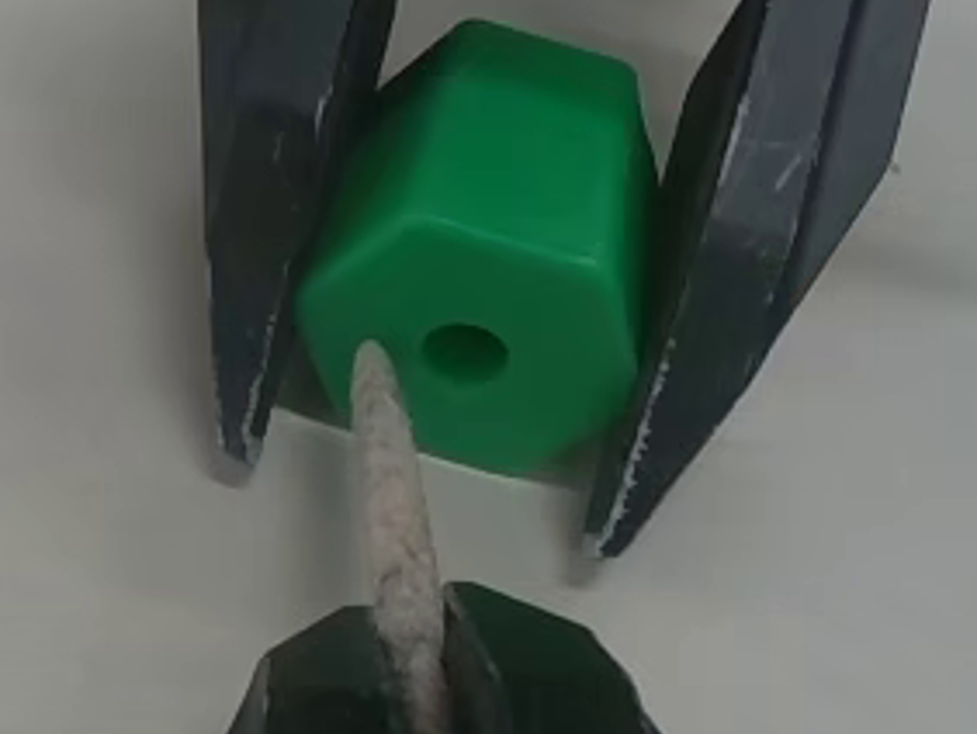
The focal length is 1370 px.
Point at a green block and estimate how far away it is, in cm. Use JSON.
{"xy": [479, 251], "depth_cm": 11.5}
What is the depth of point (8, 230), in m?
0.147
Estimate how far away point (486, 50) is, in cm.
13.1
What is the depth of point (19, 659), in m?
0.118
